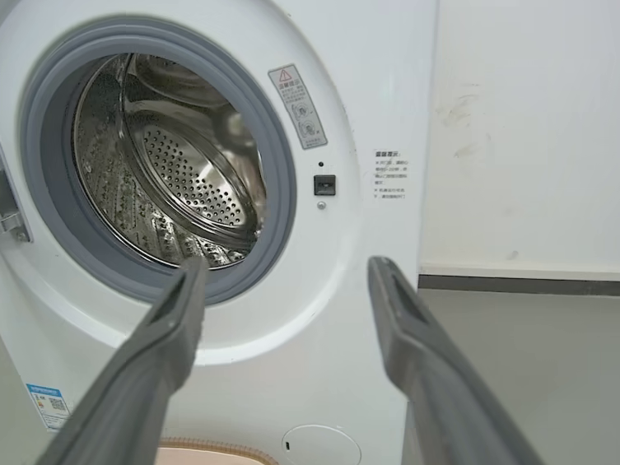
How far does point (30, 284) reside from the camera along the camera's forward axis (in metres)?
0.542

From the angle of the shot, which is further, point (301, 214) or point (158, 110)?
point (158, 110)

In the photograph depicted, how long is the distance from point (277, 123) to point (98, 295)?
0.355 m

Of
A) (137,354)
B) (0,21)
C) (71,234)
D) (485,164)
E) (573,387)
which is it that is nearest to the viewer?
(137,354)

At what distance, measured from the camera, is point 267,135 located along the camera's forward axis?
0.418 metres

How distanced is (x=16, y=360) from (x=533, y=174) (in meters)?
1.096

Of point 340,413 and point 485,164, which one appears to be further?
point 485,164

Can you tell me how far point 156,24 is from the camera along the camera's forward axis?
389 mm

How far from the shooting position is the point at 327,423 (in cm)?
55.6

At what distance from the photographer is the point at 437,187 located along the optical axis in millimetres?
999

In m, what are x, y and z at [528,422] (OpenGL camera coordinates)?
(0.377, -0.330, -0.715)

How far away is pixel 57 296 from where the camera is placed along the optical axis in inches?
21.85

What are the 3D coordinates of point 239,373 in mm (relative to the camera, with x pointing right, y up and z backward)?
(-97, -191, -541)

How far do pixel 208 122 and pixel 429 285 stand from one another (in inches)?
27.65

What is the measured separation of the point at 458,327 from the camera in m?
0.971

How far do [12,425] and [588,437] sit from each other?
3.471 ft

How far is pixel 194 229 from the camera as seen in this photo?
0.899 meters

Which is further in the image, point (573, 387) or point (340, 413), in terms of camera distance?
point (573, 387)

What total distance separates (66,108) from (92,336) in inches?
12.23

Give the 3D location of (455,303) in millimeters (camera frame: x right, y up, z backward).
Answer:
(368, -181, -1060)

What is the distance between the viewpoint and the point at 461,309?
1.039 m

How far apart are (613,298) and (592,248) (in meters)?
0.151

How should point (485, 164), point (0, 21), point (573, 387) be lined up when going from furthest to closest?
point (485, 164), point (573, 387), point (0, 21)
